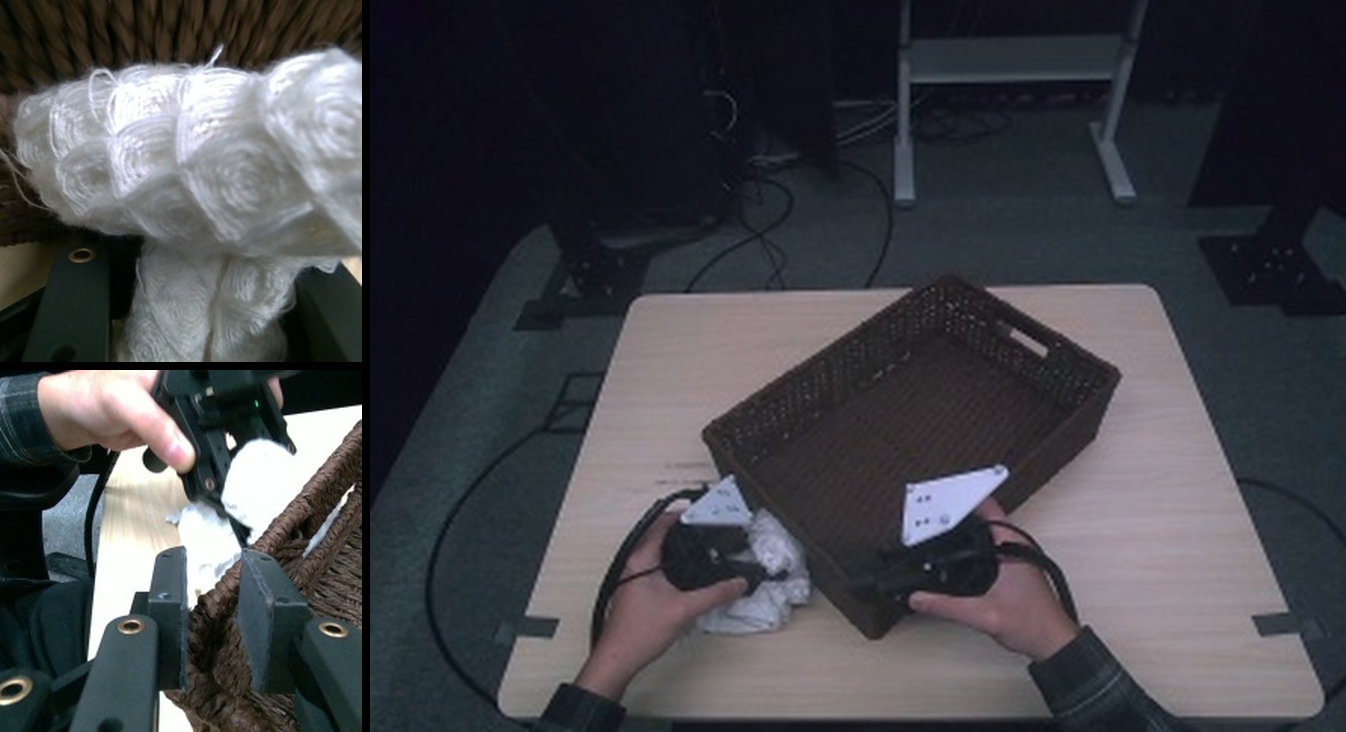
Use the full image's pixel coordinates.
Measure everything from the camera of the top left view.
Looking at this photo, what's the depth of the cloth located at column 236, row 165? No need to be exact. Answer in a sentence. The depth is 53 millimeters.
distance from camera to the surface at column 161, row 323? No need to be exact. Answer in a sentence. The depth is 68 millimeters.
How far away from the viewer does the surface at column 5, row 291 sit? No need to be exact. Tell me briefly. 126 millimeters.
The surface at column 91, row 221 — depth? No need to be exact. Answer in a sentence. The surface at column 91, row 221 sits about 62 millimeters away.
What's the z-distance of the surface at column 145, row 319 from the camera? No need to be exact. Answer in a sentence. The surface at column 145, row 319 sits about 68 millimeters away.
What's the camera's distance to the surface at column 177, row 323? No need to be exact. Tell me briefly. About 68 millimeters from the camera.
